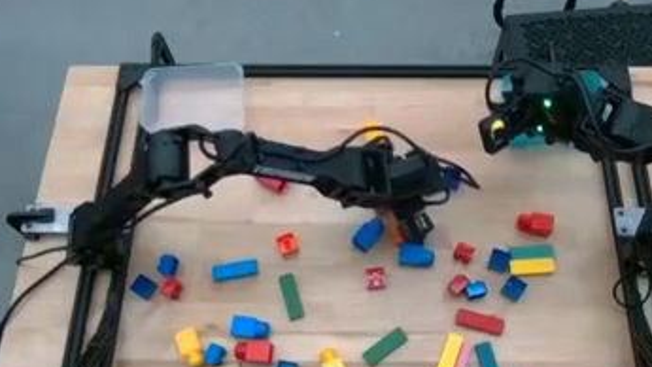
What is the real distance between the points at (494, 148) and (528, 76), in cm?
11.5
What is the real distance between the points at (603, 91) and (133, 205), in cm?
65.2
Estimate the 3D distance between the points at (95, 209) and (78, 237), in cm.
5.3
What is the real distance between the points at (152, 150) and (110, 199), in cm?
15.5
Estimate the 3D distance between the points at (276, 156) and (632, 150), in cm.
45.2
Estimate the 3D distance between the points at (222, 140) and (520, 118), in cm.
44.0
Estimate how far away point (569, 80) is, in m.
0.763
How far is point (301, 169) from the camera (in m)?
0.799
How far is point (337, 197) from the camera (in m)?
0.862
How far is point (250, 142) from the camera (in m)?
0.767
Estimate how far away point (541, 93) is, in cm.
77.5
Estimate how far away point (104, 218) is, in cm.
85.9
